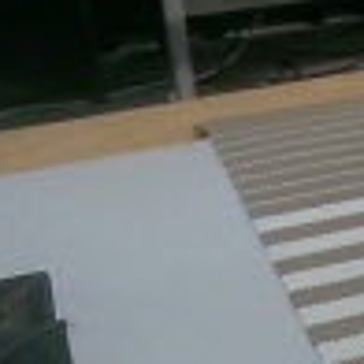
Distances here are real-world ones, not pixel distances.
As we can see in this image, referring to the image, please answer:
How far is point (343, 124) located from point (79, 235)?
0.502ft

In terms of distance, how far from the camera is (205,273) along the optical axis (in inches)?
13.14

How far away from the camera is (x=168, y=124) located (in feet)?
1.63

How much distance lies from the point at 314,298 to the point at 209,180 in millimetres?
109

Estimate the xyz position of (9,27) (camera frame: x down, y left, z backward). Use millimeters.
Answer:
(-306, 332, -1825)

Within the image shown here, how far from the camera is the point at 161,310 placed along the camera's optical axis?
31.7 centimetres

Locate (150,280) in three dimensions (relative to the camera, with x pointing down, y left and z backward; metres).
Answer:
(0.040, 0.012, -0.334)

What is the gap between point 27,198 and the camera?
0.41 m

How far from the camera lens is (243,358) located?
286 millimetres

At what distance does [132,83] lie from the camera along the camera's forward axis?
2.12 m

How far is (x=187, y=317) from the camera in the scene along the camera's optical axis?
310mm

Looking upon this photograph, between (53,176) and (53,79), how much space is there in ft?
4.73

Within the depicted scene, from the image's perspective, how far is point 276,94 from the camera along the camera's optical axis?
0.53m

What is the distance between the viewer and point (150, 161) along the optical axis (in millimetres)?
424

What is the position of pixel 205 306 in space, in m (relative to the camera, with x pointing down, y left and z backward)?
(0.048, -0.010, -0.314)

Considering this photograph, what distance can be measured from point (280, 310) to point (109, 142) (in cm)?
20.1
